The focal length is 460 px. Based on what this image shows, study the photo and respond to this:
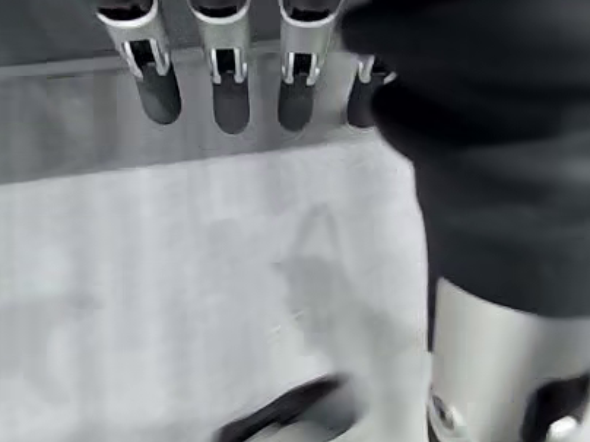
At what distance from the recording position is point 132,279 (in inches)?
22.62

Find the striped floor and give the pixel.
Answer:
[78, 282]

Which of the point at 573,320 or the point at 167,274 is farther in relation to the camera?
the point at 167,274

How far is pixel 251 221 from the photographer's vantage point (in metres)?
0.615

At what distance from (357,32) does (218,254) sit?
0.545 metres

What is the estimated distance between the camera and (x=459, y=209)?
0.244ft

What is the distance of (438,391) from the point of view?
125 millimetres

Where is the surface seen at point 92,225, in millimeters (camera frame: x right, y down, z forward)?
(-259, 6, 583)

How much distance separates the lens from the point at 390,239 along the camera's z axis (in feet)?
2.101

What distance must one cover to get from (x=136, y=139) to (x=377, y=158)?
340mm

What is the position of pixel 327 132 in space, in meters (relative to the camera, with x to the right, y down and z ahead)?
(0.048, -0.130, 0.664)

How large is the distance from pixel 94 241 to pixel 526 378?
566 millimetres

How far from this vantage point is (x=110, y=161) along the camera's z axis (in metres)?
0.605

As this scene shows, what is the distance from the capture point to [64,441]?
0.523 m

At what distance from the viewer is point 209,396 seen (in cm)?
55.5

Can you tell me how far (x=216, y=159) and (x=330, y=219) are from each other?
0.585 feet

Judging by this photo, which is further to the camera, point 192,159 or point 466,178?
point 192,159
